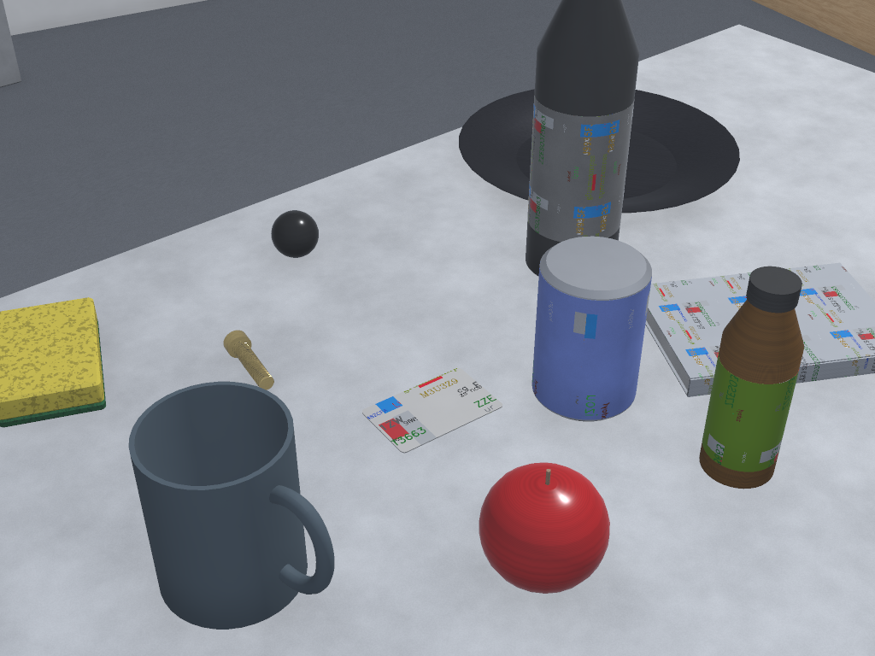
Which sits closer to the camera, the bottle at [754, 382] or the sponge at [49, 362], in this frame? the bottle
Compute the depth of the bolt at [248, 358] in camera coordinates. 81.0 cm
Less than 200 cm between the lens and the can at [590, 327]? yes
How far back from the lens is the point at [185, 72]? 317.9 cm
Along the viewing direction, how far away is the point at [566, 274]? 72.5 cm
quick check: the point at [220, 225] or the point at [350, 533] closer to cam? the point at [350, 533]
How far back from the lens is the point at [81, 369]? 78.2 cm
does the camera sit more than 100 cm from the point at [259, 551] no
